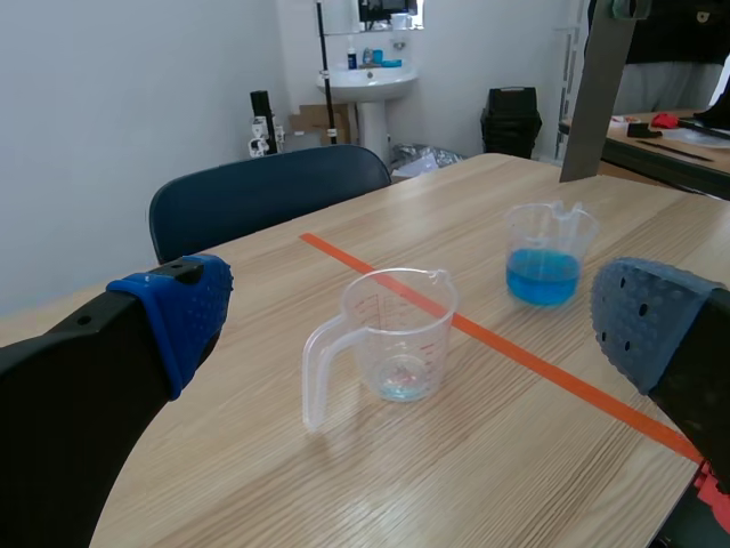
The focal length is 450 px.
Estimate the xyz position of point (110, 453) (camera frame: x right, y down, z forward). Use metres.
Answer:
(-0.044, 0.029, 0.075)

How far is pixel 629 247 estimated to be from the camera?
59.2 cm

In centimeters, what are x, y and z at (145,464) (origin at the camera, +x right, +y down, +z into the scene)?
(-17.0, 13.9, 33.9)

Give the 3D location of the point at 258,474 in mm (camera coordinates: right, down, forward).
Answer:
(-81, 141, 327)

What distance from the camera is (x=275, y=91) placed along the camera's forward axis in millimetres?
2196

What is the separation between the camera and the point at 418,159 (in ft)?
8.628

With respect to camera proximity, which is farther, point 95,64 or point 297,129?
point 297,129

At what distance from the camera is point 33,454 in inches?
2.38

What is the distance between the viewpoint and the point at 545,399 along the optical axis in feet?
1.225

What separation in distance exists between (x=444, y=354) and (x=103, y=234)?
5.827 feet

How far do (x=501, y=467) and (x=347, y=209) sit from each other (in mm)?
525

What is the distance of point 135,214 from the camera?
181.8 cm

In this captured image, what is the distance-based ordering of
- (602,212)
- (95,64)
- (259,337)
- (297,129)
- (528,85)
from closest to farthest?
(259,337)
(602,212)
(95,64)
(297,129)
(528,85)

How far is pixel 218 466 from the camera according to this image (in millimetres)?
335

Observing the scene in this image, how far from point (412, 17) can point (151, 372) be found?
106.06 inches

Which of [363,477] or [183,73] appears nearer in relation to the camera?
[363,477]

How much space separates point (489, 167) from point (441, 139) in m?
1.916

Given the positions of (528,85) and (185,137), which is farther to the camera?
(528,85)

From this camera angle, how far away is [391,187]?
838 millimetres

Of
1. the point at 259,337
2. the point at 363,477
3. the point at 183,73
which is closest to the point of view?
the point at 363,477

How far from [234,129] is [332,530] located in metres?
2.071

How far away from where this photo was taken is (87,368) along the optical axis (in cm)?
6.8

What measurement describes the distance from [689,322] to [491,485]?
0.267m
